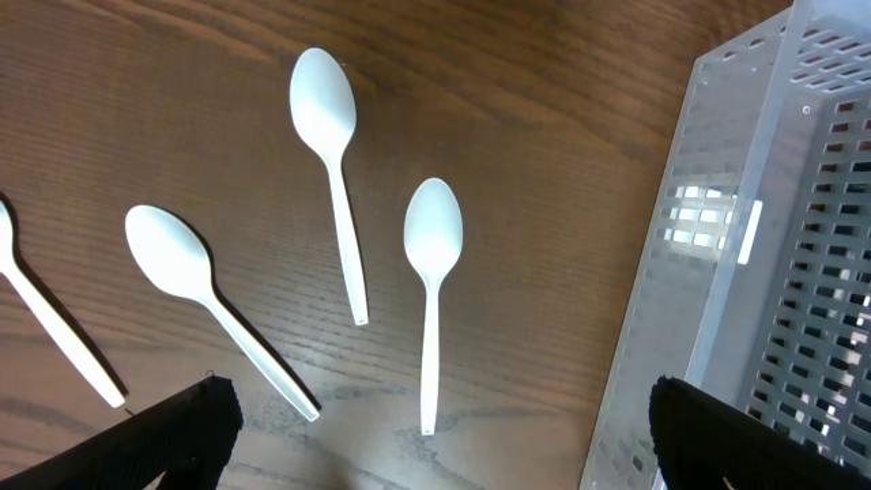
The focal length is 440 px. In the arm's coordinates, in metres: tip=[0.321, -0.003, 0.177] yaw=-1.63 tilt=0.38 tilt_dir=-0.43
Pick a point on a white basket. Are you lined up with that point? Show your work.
White basket: at (749, 324)
Going straight down, the gripper lands at: (393, 268)
Gap right in the picture ≈ 0.255 m
Gap up in the picture ≈ -0.042 m
Picture right, in the arm's axes = (cos(yaw), sin(yaw)) = (cos(-1.63), sin(-1.63)) = (-0.059, -0.998)
Picture up, in the arm's axes = (-sin(yaw), cos(yaw)) = (0.998, -0.059)
Move = gap right × picture right + gap up × picture up = 0.255 × (-0.059, -0.998) + (-0.042) × (0.998, -0.059) = (-0.057, -0.252) m
New position = tip + move = (0.321, -0.003) + (-0.057, -0.252) = (0.264, -0.255) m
Length of the move = √((-0.057)² + (-0.252)²) = 0.258 m
Lined up (within 0.02 m)? 0.258 ≥ 0.02, so no
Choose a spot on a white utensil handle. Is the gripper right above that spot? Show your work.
White utensil handle: at (59, 328)
Going straight down, the gripper lands at: (393, 268)
Gap right in the picture ≈ -0.198 m
Gap up in the picture ≈ -0.035 m
Picture right, in the arm's axes = (cos(yaw), sin(yaw)) = (cos(-1.63), sin(-1.63)) = (-0.059, -0.998)
Picture up, in the arm's axes = (-sin(yaw), cos(yaw)) = (0.998, -0.059)
Move = gap right × picture right + gap up × picture up = -0.198 × (-0.059, -0.998) + (-0.035) × (0.998, -0.059) = (-0.023, 0.200) m
New position = tip + move = (0.321, -0.003) + (-0.023, 0.200) = (0.298, 0.197) m
Length of the move = √((-0.023)² + 0.200²) = 0.201 m
Lined up (within 0.02 m)? 0.201 ≥ 0.02, so no
